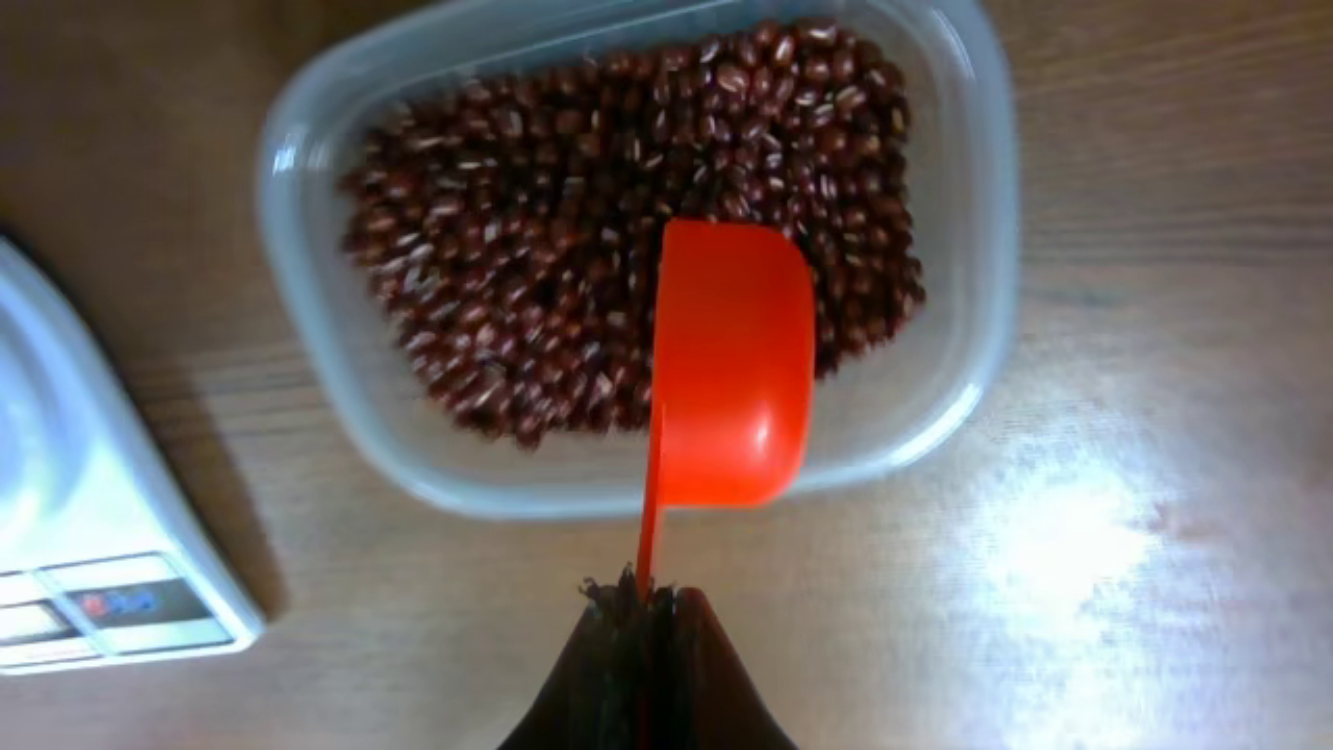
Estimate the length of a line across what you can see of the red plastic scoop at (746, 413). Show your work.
Actual size ≈ 2.7 cm
Edge pixels: (653, 407), (809, 418)
Apparent size = √((809 − 653)² + (418 − 407)²) = 156 px
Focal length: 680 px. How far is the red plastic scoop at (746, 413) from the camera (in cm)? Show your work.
Depth = focal length × actual size / apparent size = 680 × 2.7 / 156 = 11.8 cm
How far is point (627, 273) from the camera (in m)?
0.172
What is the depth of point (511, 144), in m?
0.166
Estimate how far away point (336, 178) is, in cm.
16.0
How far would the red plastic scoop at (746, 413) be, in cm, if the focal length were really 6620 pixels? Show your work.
Depth = focal length × actual size / apparent size = 6620 × 2.7 / 156 = 114.6 cm
